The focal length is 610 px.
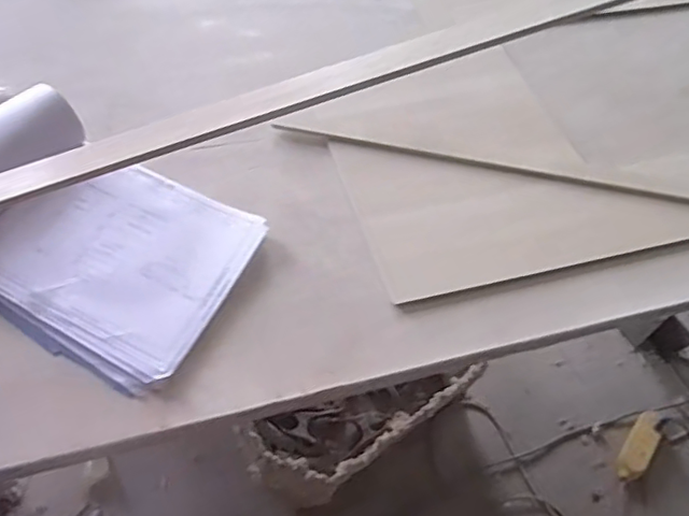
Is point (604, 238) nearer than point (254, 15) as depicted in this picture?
Yes

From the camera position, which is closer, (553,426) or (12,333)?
(12,333)

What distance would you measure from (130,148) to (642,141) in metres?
0.70

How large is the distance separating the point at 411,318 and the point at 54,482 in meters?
1.09

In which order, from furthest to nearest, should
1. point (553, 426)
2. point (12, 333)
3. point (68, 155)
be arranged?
point (553, 426), point (12, 333), point (68, 155)

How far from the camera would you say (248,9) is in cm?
94.0

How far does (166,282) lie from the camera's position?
2.187 feet

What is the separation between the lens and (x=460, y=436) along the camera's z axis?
1.57 meters

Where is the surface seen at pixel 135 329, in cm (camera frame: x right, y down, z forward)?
(-22.1, 7.5, 63.6)

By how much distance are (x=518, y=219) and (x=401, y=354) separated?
0.24 metres

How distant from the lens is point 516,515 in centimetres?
149.3

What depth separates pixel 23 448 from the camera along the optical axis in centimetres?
57.1

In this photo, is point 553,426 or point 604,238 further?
point 553,426

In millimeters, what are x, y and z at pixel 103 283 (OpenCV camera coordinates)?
(-267, 28, 662)

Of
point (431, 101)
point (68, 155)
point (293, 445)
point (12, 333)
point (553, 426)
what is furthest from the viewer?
point (553, 426)

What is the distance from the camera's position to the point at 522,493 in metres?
1.52

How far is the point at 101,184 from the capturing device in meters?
0.73

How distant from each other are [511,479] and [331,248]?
104.5 cm

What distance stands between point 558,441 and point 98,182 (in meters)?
1.31

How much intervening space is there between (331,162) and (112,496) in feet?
3.35

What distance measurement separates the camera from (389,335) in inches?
26.58

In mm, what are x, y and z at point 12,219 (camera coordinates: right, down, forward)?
(-391, -44, 688)

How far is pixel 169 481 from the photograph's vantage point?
4.627ft
